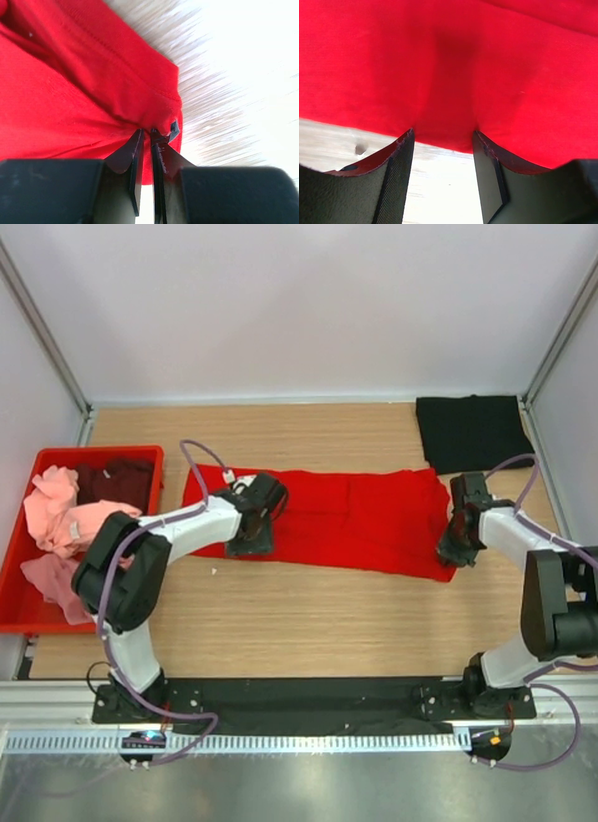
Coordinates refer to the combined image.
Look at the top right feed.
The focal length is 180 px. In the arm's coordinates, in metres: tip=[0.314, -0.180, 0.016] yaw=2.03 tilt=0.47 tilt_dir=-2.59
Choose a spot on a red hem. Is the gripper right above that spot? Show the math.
Red hem: pixel (448, 84)
Going straight down, the gripper lands at: (445, 132)
Gap right in the picture ≈ 0.003 m
Gap up in the picture ≈ 0.041 m
Picture right, in the arm's axes = (cos(yaw), sin(yaw)) = (cos(2.03), sin(2.03)) = (-0.443, 0.896)
Picture up, in the arm's axes = (-sin(yaw), cos(yaw)) = (-0.896, -0.443)
Move = gap right × picture right + gap up × picture up = 0.003 × (-0.443, 0.896) + 0.041 × (-0.896, -0.443) = (-0.038, -0.015) m
Goal = tip + move = (0.314, -0.180) + (-0.038, -0.015) = (0.276, -0.195) m
Distance to move = √((-0.038)² + (-0.015)²) = 0.041 m
Lined up (within 0.02 m)? 0.041 ≥ 0.02, so no
